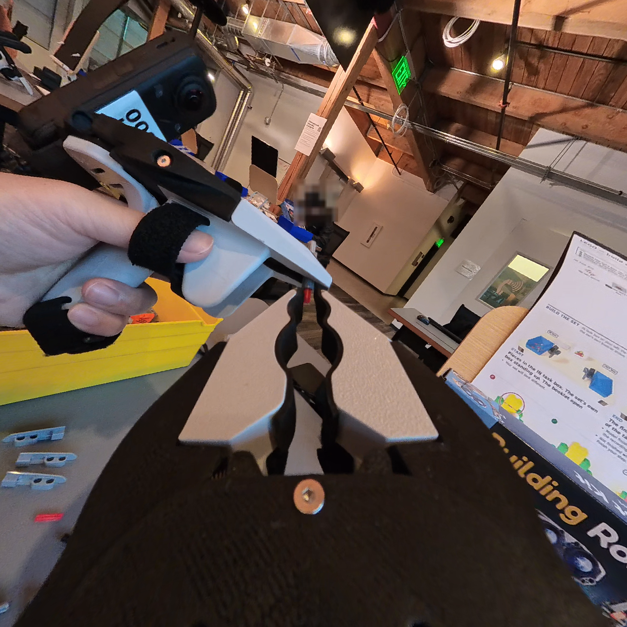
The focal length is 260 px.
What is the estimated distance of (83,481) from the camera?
9.31 inches

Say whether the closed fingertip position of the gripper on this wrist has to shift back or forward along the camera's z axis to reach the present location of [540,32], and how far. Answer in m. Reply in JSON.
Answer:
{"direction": "forward", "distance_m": 2.354}

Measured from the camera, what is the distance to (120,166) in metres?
0.129

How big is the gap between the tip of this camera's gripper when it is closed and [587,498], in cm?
30.9

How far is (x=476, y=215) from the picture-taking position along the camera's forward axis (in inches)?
157.57

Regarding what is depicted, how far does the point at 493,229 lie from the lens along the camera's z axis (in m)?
3.881

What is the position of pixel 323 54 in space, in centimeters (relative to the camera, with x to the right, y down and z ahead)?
(13.0, -336.9, 342.5)

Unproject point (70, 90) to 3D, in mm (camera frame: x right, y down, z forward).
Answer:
(-132, -121, 143)

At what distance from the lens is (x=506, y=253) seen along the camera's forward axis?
3.792 metres

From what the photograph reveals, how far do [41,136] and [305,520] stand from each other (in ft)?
0.686

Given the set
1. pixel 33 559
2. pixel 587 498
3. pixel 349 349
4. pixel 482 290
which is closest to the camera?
pixel 349 349

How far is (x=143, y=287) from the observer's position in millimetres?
159

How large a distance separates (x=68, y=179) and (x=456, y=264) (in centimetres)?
471.7

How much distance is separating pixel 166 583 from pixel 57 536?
27.1 centimetres

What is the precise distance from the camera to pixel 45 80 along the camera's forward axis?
144.6 cm

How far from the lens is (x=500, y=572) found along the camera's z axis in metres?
0.041

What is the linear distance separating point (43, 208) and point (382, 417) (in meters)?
0.156

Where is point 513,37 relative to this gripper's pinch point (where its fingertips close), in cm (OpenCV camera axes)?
(168.1, -229.8, 205.1)

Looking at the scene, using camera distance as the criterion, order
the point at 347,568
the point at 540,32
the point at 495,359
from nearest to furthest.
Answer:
1. the point at 347,568
2. the point at 495,359
3. the point at 540,32

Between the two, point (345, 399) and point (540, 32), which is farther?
point (540, 32)

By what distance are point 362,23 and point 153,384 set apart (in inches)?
152.90

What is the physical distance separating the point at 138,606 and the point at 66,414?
33.6 centimetres

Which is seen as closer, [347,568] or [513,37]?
[347,568]

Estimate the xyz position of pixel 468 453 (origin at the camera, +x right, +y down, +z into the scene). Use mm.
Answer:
(36, 32, 61)

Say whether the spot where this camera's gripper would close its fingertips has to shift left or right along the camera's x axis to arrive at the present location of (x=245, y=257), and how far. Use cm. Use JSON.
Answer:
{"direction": "left", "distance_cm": 3.4}

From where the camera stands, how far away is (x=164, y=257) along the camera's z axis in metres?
0.123
